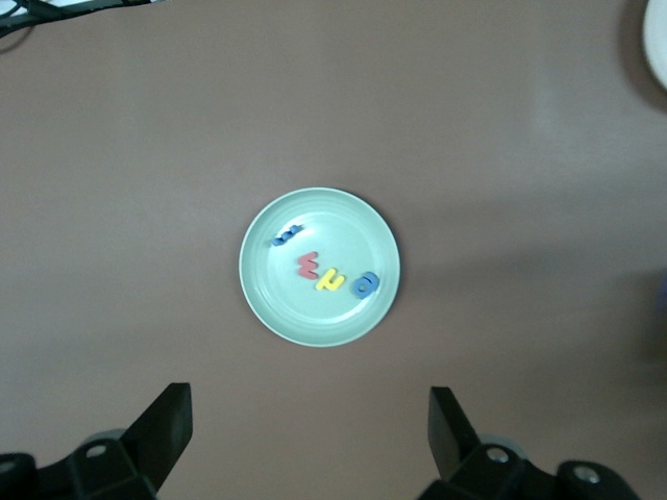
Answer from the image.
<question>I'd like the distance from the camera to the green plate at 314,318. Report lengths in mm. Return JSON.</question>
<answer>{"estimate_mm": 527}</answer>
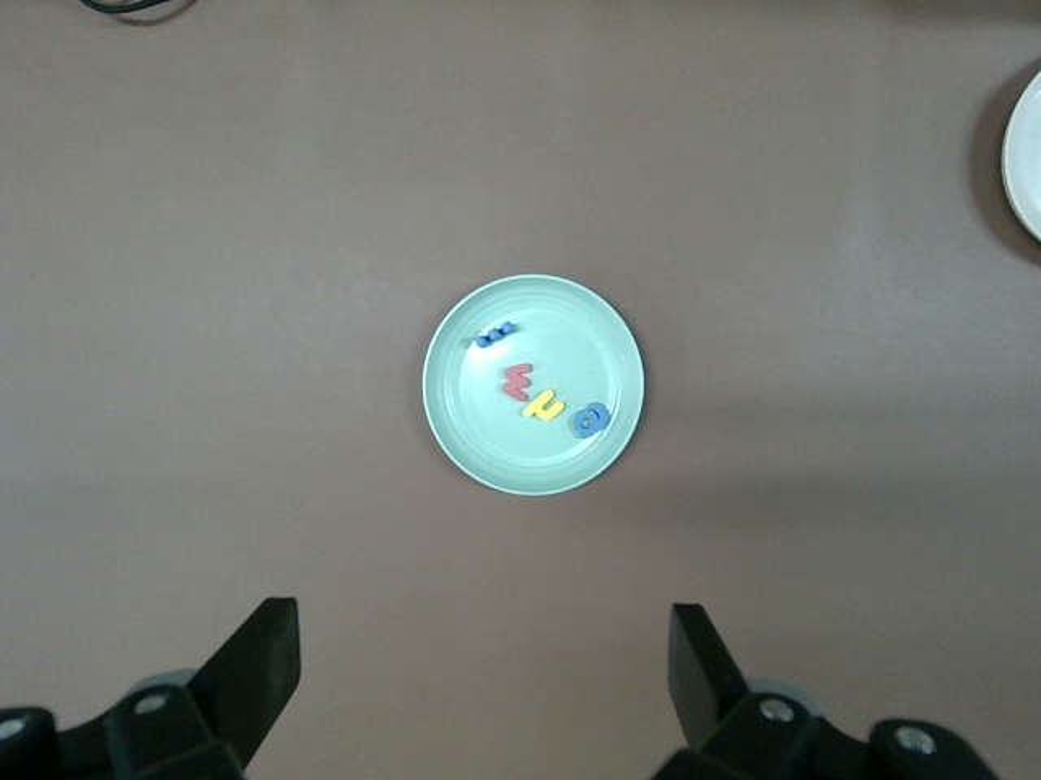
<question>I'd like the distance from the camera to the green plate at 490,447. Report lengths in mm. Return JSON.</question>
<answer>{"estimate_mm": 591}</answer>
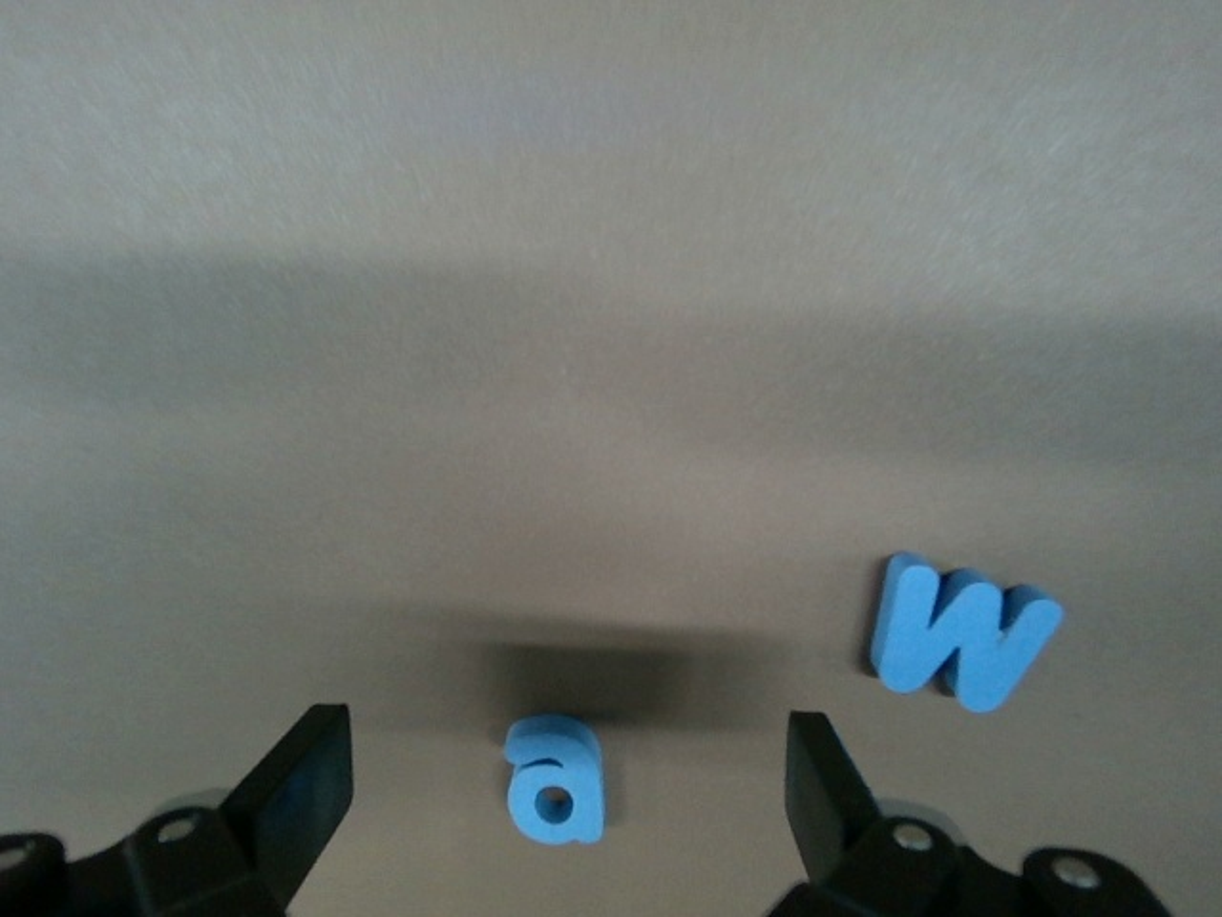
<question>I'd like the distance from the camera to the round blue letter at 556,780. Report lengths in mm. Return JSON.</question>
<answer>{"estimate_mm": 183}</answer>
